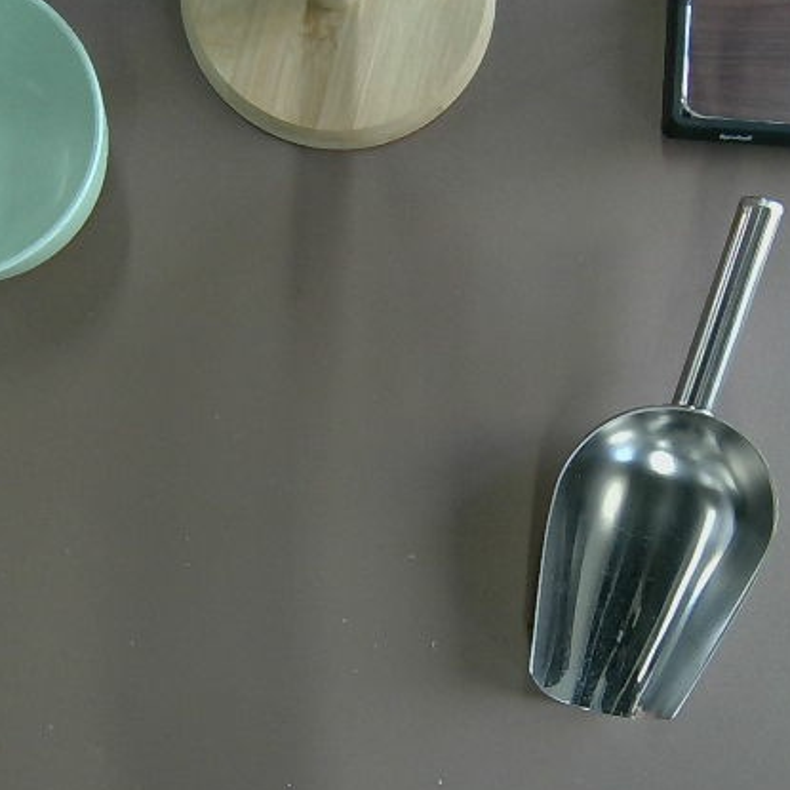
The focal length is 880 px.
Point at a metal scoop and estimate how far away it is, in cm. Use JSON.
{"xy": [661, 511], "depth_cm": 39.6}
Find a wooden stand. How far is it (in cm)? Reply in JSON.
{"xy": [328, 69], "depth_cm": 41.5}
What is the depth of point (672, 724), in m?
0.41
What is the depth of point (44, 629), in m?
0.41
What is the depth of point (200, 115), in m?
0.42
